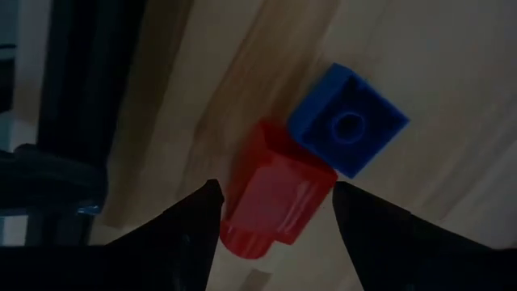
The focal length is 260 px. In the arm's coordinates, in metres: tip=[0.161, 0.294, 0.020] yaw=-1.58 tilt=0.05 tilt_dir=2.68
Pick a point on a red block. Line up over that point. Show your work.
Red block: at (283, 180)
Where the gripper would land: (284, 193)
Gap right in the image ≈ -0.002 m
Gap up in the image ≈ 0.014 m
Image right, in the arm's axes = (cos(yaw), sin(yaw)) = (cos(-1.58), sin(-1.58)) = (-0.009, -1.000)
Image up, in the arm's axes = (-sin(yaw), cos(yaw)) = (1.000, -0.009)
Move = gap right · image right + gap up · image up = -0.002 · (-0.009, -1.000) + 0.014 · (1.000, -0.009) = (0.014, 0.002) m
Goal = tip + move = (0.161, 0.294) + (0.014, 0.002) = (0.175, 0.296) m
Distance to move = √(0.014² + 0.002²) = 0.014 m
Already lined up (within 0.02 m)? 0.014 < 0.02, so yes
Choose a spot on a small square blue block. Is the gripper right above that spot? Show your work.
Small square blue block: at (345, 122)
Where the gripper would land: (284, 193)
Gap right in the image ≈ 0.021 m
Gap up in the image ≈ 0.031 m
Image right, in the arm's axes = (cos(yaw), sin(yaw)) = (cos(-1.58), sin(-1.58)) = (-0.009, -1.000)
Image up, in the arm's axes = (-sin(yaw), cos(yaw)) = (1.000, -0.009)
Move = gap right · image right + gap up · image up = 0.021 · (-0.009, -1.000) + 0.031 · (1.000, -0.009) = (0.031, -0.021) m
Goal = tip + move = (0.161, 0.294) + (0.031, -0.021) = (0.192, 0.273) m
Distance to move = √(0.031² + (-0.021)²) = 0.037 m
Lined up (within 0.02 m)? 0.037 ≥ 0.02, so no
